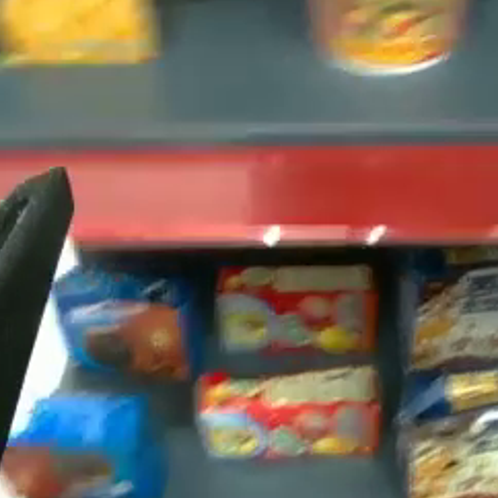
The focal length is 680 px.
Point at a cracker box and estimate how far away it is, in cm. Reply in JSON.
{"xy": [305, 412], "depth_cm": 54.8}
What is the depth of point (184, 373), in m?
0.652
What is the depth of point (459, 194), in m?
0.280
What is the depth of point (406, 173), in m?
0.278
